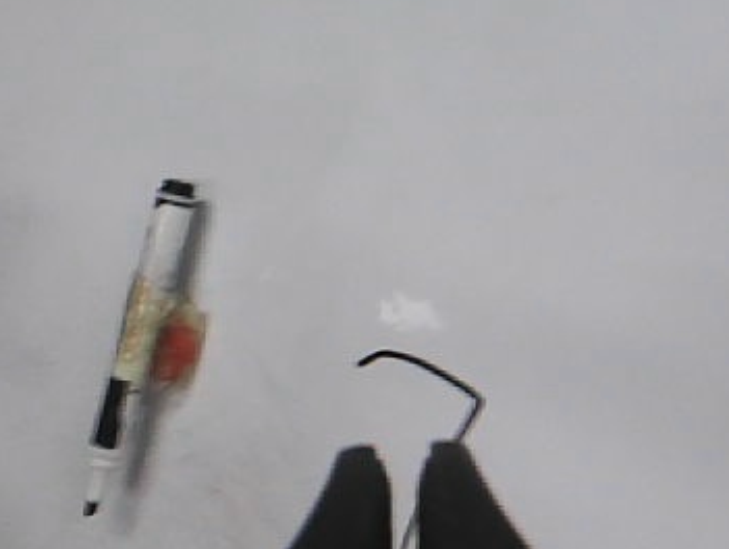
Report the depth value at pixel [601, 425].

32.5 cm

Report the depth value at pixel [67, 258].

46.1 cm

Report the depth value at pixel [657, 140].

31.6 cm

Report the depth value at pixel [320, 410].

38.7 cm

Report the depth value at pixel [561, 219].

33.4 cm

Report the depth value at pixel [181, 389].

42.7 cm

